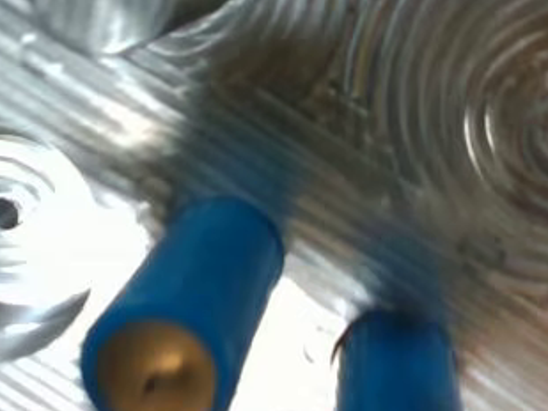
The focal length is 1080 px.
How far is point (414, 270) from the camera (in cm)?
15.5
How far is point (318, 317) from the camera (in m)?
0.159
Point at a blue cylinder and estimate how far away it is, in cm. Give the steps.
Position in the image: (165, 351)
Endpoints: (133, 277), (244, 362)
Apparent span = √((244 - 133)² + (362 - 277)²) = 140 px
Real span ≈ 1.6 cm
Distance from the camera = focal length × real span / apparent span = 1080 × 1.6 / 140 = 12.3 cm
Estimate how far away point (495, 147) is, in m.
0.149
